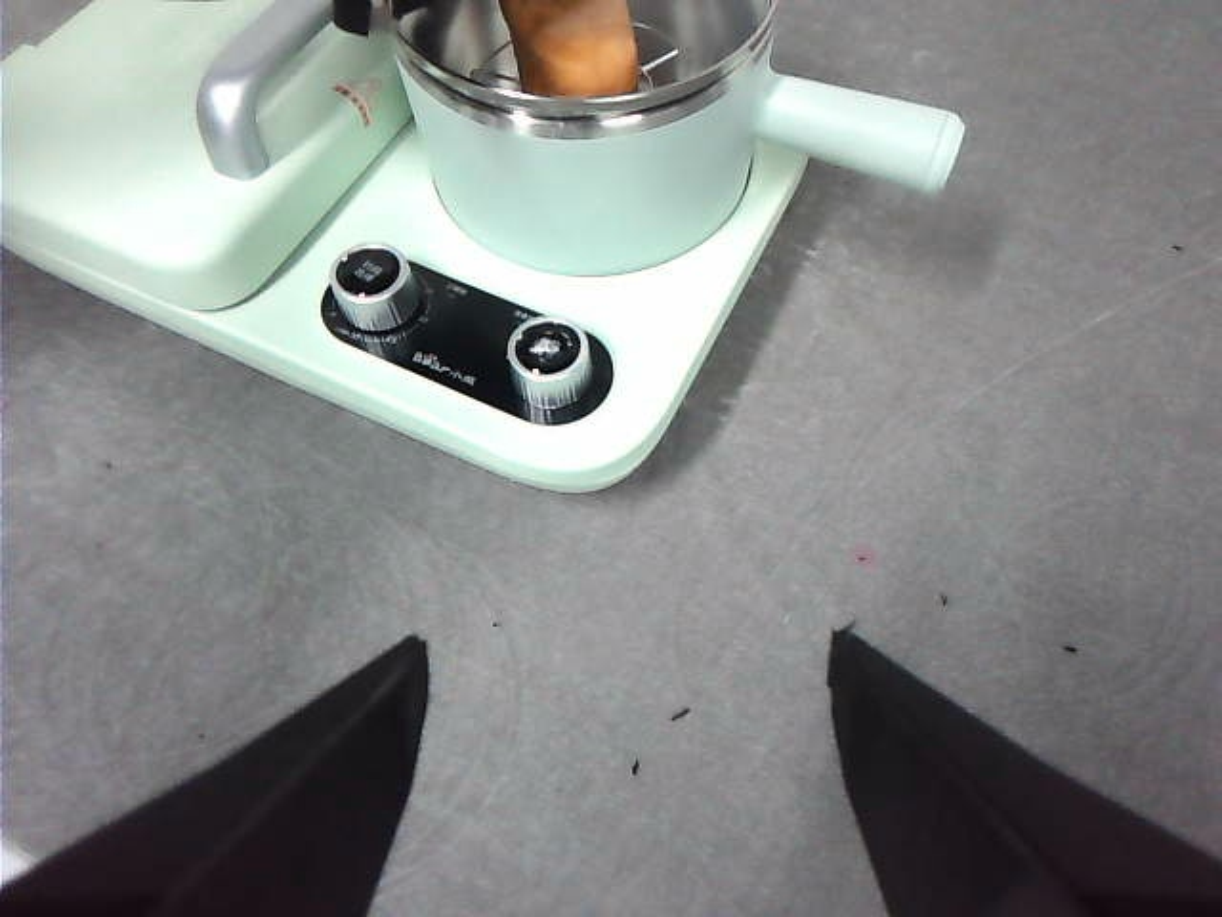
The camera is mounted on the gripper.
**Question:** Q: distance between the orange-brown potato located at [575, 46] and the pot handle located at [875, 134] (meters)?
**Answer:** ~0.123 m

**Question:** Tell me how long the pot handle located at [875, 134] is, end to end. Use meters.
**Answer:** ~0.079 m

